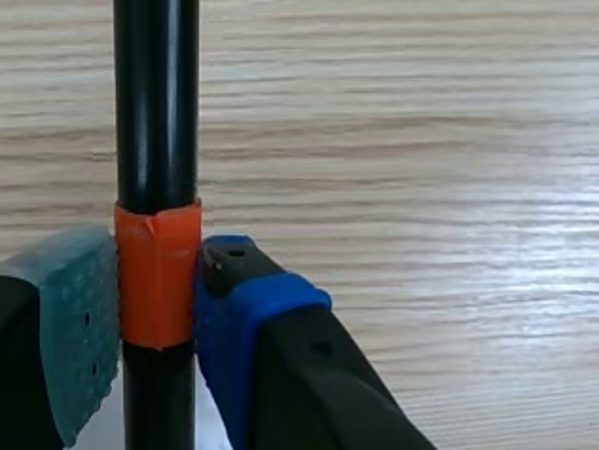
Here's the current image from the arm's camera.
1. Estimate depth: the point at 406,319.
234 mm.
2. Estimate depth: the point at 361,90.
217 mm.
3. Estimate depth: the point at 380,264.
229 mm.
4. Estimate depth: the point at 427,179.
228 mm.
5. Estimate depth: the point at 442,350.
239 mm.
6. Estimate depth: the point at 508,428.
251 mm.
